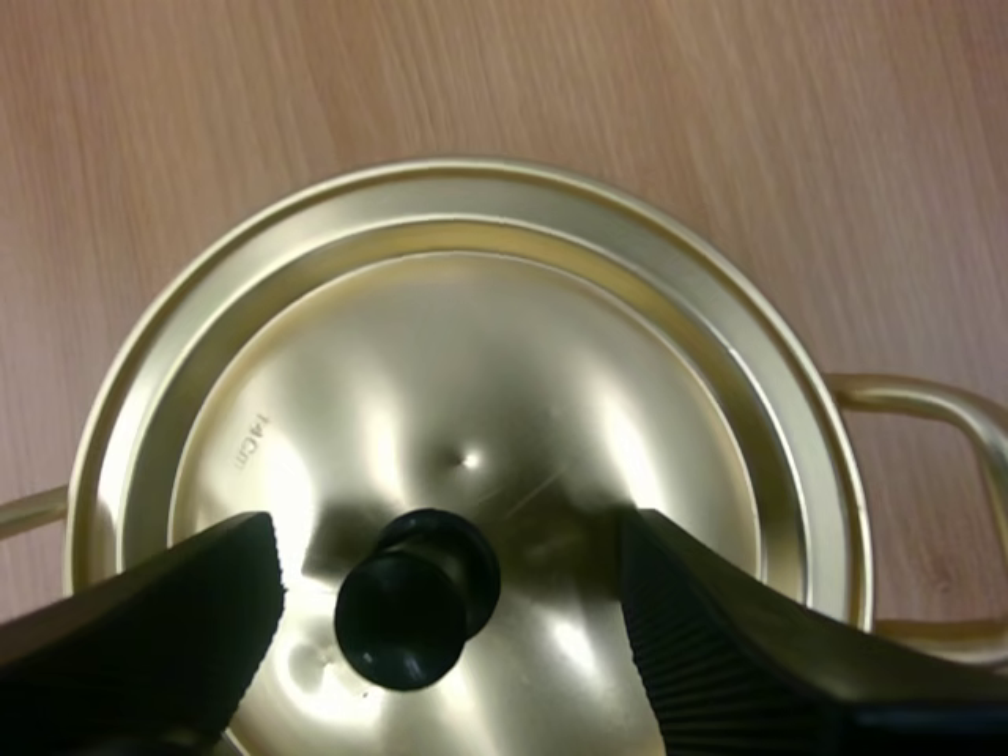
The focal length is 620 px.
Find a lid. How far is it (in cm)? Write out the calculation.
Position in the image: (498, 345)
Edge pixels: (81, 457), (849, 457)
Span in the image = 849 − 81 = 768 px
True span ≈ 16.3 cm
Distance from the camera = focal length × true span / span in the image = 620 × 16.3 / 768 = 13.2 cm
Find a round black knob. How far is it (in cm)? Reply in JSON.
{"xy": [411, 605], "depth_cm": 9.9}
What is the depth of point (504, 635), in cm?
13.4
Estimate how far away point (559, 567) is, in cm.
13.2
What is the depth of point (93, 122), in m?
0.22
